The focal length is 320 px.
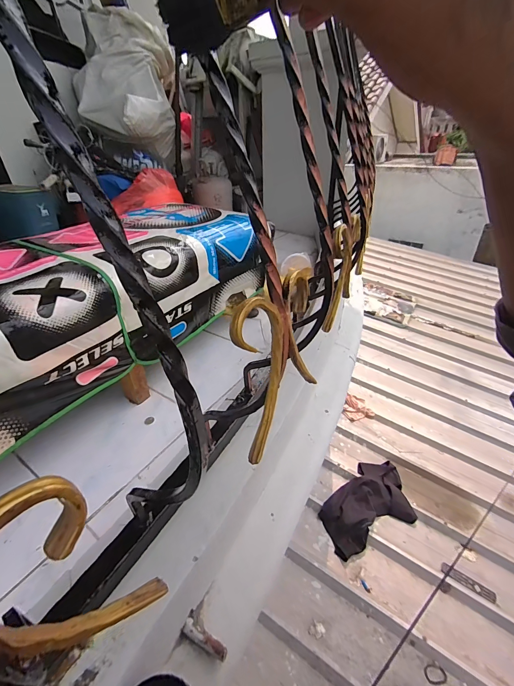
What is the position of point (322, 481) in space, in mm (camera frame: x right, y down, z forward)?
(351, 737, 1686)

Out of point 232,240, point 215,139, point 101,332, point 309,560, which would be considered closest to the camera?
point 101,332

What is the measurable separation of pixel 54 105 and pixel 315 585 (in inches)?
65.53

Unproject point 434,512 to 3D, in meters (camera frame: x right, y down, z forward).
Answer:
(0.924, 0.879, 1.640)

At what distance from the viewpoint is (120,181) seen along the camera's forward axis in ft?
4.96

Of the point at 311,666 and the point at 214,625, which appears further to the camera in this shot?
the point at 311,666

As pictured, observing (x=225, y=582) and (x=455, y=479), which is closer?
(x=225, y=582)

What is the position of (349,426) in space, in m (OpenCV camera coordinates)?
(0.583, 0.527, 1.990)

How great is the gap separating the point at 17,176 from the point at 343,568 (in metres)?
2.31

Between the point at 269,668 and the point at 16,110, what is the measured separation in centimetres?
247.7

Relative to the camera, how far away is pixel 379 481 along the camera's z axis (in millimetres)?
1650

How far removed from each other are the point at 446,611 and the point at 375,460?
686mm

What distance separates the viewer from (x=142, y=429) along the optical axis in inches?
29.42

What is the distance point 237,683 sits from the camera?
1054 millimetres

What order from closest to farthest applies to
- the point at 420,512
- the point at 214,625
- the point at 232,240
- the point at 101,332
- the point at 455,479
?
the point at 214,625 → the point at 101,332 → the point at 232,240 → the point at 420,512 → the point at 455,479

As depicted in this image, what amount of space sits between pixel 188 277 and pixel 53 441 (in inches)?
19.24

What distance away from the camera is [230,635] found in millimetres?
475

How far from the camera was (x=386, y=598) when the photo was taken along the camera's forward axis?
133.2 centimetres

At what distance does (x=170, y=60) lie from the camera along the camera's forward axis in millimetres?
1821

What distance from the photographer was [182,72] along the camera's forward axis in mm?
1911

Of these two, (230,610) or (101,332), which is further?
(101,332)

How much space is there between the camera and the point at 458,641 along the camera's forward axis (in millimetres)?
1241

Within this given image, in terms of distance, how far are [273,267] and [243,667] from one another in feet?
4.70
